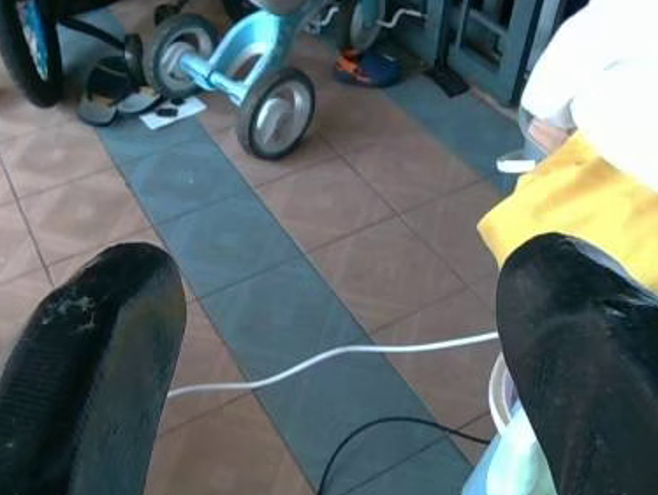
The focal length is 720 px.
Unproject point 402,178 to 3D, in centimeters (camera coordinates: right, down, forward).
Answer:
(12.5, -11.9, 123.4)

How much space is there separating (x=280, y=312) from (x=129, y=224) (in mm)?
306

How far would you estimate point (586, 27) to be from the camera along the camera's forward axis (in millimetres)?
335

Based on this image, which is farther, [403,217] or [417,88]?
[417,88]

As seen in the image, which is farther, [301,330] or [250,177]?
[250,177]

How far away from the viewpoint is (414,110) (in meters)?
1.358

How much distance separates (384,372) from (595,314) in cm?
92.9

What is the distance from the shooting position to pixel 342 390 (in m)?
0.971

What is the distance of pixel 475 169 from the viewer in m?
1.251

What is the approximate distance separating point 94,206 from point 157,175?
0.122 metres

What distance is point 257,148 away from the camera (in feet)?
3.980

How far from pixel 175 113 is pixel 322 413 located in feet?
2.222

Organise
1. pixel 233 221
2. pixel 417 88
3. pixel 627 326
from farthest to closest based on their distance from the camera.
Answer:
pixel 417 88 > pixel 233 221 > pixel 627 326

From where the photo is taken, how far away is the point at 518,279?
0.097m

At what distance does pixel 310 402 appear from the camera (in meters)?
0.959

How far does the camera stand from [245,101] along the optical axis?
1.173m

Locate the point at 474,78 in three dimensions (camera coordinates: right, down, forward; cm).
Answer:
(28.4, -33.3, 140.2)

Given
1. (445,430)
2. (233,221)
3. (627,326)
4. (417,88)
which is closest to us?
(627,326)

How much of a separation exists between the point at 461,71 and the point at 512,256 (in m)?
1.381

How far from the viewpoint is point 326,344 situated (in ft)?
3.327

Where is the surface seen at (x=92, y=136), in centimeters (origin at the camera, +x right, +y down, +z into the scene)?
(-43.9, -20.6, 129.7)

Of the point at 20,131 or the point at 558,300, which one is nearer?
the point at 558,300

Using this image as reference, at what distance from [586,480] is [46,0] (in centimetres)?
140.6
